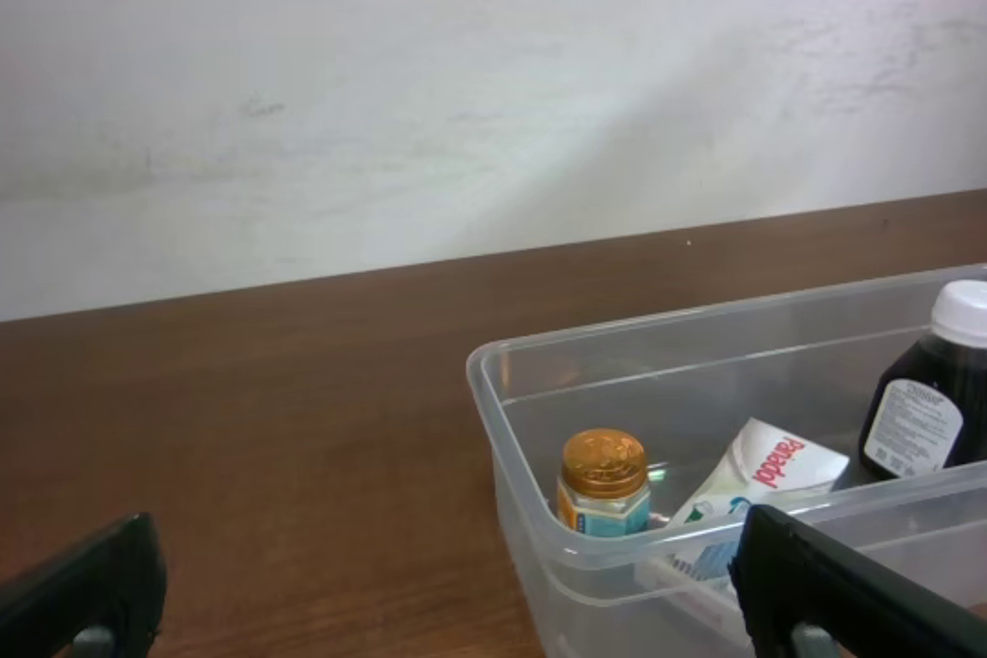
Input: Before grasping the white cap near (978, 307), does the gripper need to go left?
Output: No.
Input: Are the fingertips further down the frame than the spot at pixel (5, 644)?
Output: No.
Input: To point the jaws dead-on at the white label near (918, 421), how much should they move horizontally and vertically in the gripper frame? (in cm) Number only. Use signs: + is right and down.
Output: (23.5, 10.0)
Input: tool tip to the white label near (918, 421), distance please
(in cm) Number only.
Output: 31.0
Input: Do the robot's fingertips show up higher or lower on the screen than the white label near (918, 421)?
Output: Lower.
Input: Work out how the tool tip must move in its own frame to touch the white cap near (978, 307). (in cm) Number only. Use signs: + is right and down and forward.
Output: (23.7, 3.5, 17.2)
